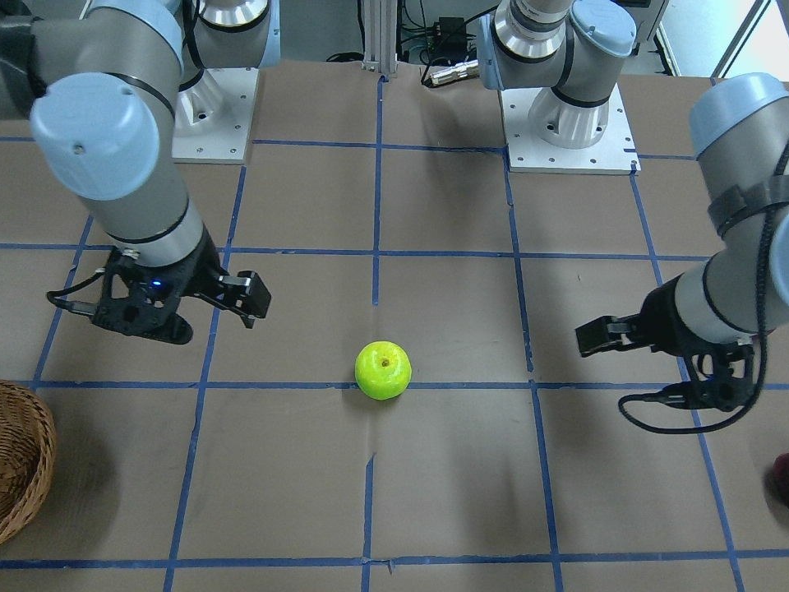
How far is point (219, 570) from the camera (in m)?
0.72
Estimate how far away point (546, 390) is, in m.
0.86
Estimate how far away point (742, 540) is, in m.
0.77
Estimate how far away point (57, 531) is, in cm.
73.7
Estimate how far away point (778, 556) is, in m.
0.77
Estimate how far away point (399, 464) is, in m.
0.80
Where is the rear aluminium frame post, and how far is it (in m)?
(380, 56), 1.161 m
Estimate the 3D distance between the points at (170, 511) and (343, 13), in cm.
213.7
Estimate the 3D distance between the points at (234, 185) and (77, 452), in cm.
50.4
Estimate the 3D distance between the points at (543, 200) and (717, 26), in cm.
218.6
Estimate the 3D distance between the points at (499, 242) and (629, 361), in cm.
28.9
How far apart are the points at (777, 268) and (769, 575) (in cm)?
55.6
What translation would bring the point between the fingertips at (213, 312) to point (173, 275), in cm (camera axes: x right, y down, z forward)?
2.6, -3.7, -16.8
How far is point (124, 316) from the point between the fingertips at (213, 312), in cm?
18.0
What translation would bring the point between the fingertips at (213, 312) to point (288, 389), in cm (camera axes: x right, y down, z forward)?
5.0, 11.6, 16.6
